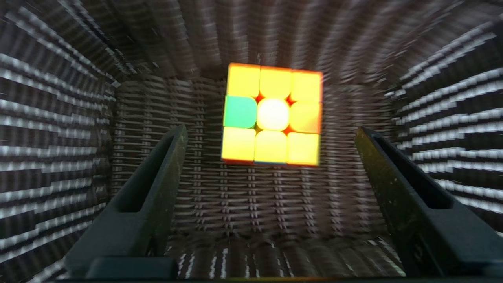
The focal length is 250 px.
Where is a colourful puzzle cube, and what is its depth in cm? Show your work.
Position in the image: (273, 107)
Endpoints: (224, 112), (321, 117)
Size in pixels = sqrt((321 - 224)^2 + (117 - 112)^2) = 97 px
Actual size ≈ 5.4 cm
Depth = focal length * actual size / size in pixels = 250 * 5.4 / 97 = 13.9 cm
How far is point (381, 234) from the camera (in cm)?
19.9
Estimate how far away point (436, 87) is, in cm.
17.5
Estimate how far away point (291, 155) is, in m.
0.139
